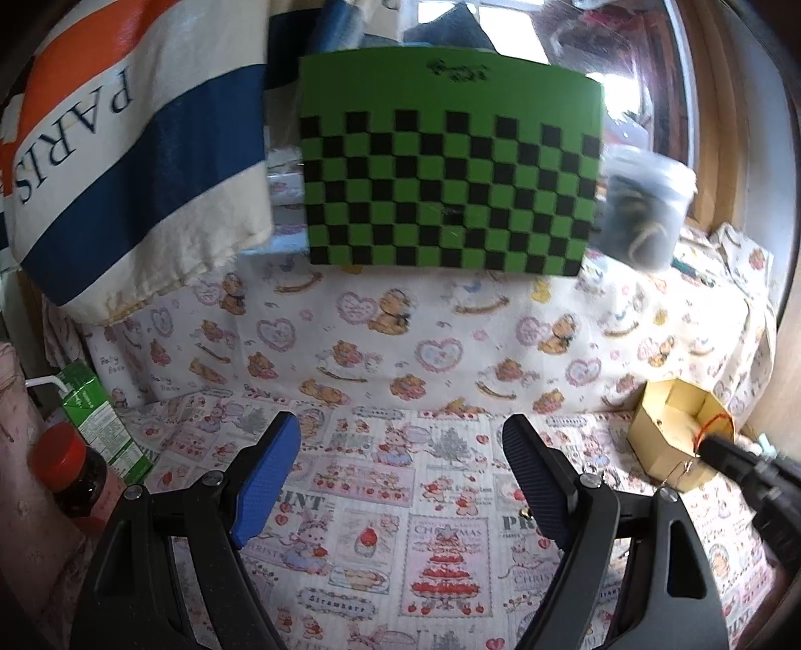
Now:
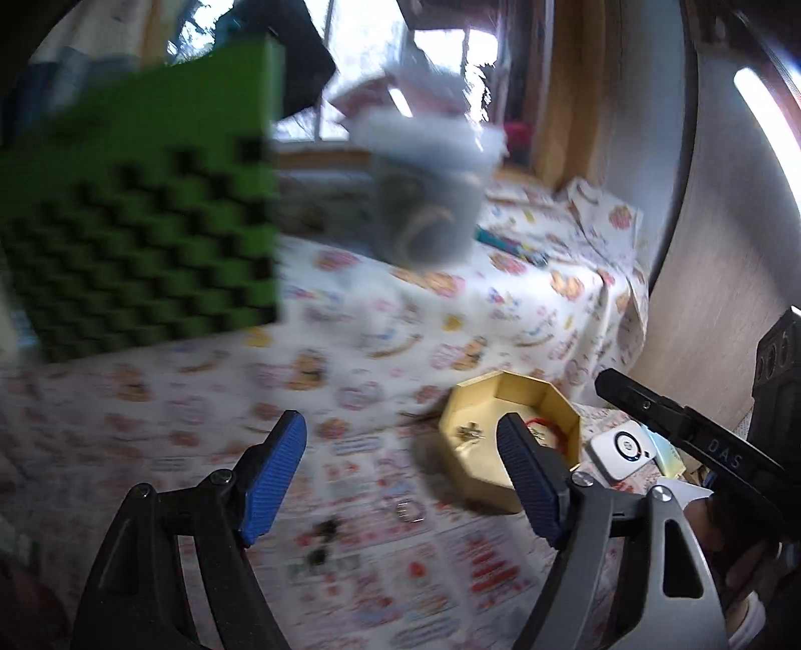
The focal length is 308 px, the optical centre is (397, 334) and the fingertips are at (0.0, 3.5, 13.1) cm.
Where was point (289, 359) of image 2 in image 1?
[554, 320]
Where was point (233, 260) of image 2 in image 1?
[566, 217]
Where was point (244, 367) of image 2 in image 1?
[516, 319]
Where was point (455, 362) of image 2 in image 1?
[651, 357]
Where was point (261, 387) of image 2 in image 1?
[519, 343]
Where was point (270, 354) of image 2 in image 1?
[543, 311]
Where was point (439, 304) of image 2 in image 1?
[656, 297]
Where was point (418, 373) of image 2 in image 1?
[628, 360]
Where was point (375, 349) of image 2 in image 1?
[610, 328]
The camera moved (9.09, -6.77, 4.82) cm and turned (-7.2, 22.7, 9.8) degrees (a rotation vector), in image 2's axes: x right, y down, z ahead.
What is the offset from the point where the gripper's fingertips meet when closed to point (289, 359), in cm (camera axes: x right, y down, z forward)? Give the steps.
Same point in image 1: (554, 320)
Lens distortion: too large to triangulate
Estimated depth ≈ 18.8 cm
Right of the camera ≈ -7.0 cm
Down from the camera ≈ 1.6 cm
From the fingertips = (right, down, depth) − fingertips = (-7.0, 1.6, 18.8) − (0.0, 3.5, 13.1) = (-7.0, -1.9, 5.7) cm
Would closing now pinch that exact spot? no
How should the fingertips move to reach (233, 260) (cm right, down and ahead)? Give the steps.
Same point in image 1: (566, 217)
Lens distortion: too large to triangulate
Estimated depth ≈ 11.7 cm
Right of the camera ≈ -7.1 cm
Down from the camera ≈ -3.2 cm
From the fingertips = (right, down, depth) − fingertips = (-7.1, -3.2, 11.7) − (0.0, 3.5, 13.1) = (-7.1, -6.7, -1.4) cm
Would closing now pinch that exact spot? no
